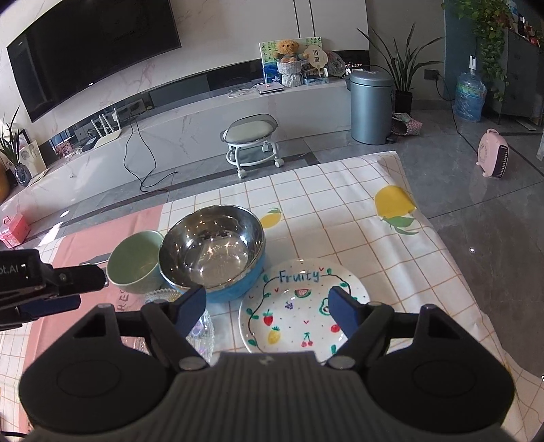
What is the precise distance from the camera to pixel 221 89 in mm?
1427

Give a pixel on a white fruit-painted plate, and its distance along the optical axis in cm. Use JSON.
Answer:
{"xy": [303, 306], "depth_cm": 27.9}

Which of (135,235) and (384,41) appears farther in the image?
(384,41)

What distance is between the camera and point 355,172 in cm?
45.0

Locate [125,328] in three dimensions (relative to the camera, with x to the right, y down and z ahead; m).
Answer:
(-0.052, 0.037, 0.078)

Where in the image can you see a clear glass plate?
(204, 332)

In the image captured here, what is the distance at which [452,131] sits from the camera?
1349 mm

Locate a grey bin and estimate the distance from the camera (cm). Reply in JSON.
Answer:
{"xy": [371, 105], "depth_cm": 114.8}

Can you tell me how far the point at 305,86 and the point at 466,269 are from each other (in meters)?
1.220

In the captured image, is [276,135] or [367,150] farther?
[276,135]

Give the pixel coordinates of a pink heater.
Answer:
[493, 158]

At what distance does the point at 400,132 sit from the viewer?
50.79 inches

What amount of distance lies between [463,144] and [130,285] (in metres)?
1.836

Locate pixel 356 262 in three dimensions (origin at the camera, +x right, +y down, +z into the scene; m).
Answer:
(0.114, 0.044, 0.313)

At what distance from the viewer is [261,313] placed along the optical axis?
0.915 ft

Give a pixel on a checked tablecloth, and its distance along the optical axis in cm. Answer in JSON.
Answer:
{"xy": [340, 211], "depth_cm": 38.2}

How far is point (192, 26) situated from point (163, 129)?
66.0 cm

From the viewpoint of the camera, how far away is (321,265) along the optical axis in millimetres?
307

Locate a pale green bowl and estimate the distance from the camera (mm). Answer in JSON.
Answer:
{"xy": [136, 262], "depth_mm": 339}

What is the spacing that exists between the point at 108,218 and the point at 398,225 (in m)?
1.382

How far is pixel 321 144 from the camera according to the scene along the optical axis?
4.491 feet

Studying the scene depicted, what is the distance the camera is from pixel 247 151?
1238mm

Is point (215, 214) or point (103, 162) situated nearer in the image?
point (215, 214)
